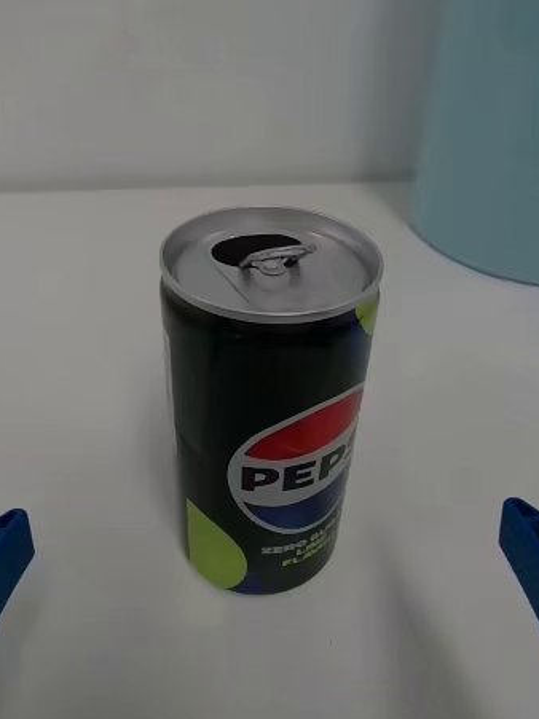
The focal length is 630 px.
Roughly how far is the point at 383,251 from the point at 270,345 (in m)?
0.265

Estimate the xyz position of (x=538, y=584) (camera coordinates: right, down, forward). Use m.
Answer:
(0.053, 0.044, 0.124)

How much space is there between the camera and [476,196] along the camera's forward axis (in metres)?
0.340

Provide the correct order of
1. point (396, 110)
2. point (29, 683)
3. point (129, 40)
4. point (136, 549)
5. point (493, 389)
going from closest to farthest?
1. point (29, 683)
2. point (136, 549)
3. point (493, 389)
4. point (129, 40)
5. point (396, 110)

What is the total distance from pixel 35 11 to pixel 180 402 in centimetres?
32.1

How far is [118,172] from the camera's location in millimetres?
429

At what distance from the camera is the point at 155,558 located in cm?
19.6

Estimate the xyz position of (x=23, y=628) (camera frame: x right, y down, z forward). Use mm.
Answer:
(-69, 75, 175)

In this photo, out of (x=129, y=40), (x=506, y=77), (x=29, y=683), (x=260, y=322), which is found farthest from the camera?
(x=129, y=40)

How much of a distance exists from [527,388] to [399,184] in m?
0.233

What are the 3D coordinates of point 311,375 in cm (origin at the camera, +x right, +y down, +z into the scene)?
(0.9, 0.3, 13.6)

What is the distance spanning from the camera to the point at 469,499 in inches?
8.65

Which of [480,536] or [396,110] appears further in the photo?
[396,110]

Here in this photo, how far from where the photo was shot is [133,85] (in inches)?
15.57

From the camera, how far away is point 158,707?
15.9cm

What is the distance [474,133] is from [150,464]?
239 millimetres

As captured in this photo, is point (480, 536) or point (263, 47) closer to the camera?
point (480, 536)

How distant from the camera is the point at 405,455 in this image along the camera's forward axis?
0.781 ft

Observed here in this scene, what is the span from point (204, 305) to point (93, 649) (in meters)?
0.104

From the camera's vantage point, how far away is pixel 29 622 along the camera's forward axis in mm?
177

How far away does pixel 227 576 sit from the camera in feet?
0.601

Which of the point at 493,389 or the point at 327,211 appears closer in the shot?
the point at 493,389
